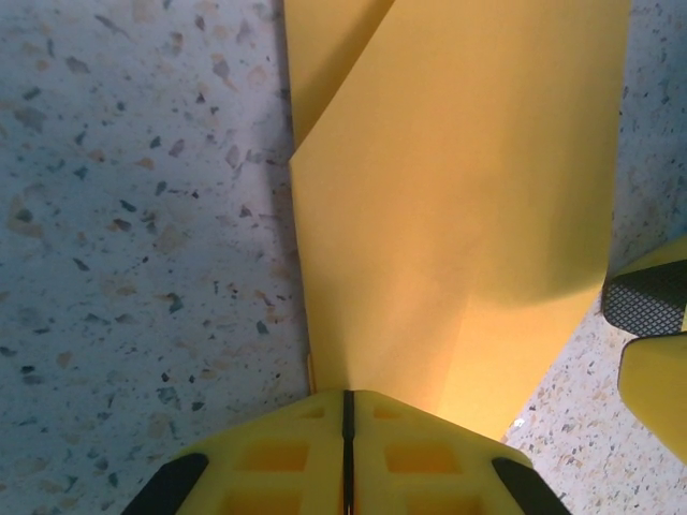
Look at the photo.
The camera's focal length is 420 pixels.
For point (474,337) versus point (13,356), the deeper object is point (474,337).
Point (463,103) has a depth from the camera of 0.088 metres.
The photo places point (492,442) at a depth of 0.066 metres.
